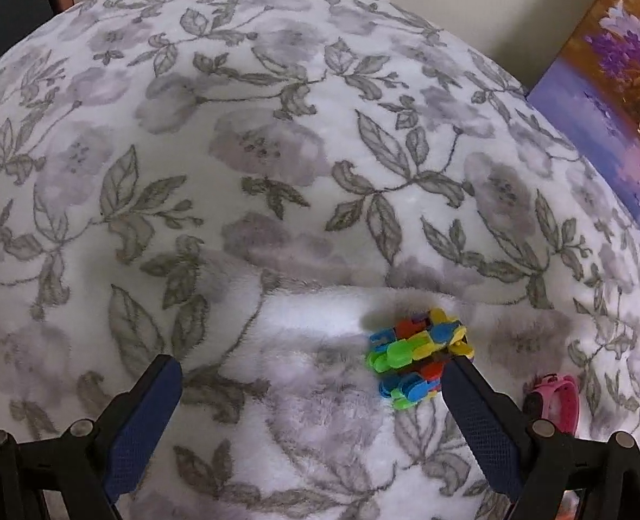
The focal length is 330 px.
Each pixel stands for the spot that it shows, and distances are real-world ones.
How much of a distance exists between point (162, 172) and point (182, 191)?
0.020 m

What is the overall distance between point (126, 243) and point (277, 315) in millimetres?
90

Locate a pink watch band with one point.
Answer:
(556, 401)

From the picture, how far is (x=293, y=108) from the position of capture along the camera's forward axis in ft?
0.690

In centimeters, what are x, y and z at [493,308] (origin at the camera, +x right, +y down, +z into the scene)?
(9.9, 2.7, 17.0)

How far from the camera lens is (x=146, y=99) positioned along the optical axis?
0.195 m

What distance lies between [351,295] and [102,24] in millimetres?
363

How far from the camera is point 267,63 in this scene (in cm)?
22.4

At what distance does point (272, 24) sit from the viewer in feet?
0.810

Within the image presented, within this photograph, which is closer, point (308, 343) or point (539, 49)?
point (308, 343)

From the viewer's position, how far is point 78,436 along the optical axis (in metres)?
0.059

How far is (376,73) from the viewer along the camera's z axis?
24.1cm

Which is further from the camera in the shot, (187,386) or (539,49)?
(539,49)

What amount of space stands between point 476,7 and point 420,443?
436 millimetres

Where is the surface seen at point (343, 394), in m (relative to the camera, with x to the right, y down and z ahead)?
(0.012, 0.065, 0.152)

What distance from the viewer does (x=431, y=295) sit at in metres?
0.168

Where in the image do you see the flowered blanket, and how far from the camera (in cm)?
(225, 176), 18.3 cm

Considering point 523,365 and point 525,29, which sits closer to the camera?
point 523,365

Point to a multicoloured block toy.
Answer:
(414, 355)

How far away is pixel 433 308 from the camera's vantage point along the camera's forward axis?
164 millimetres
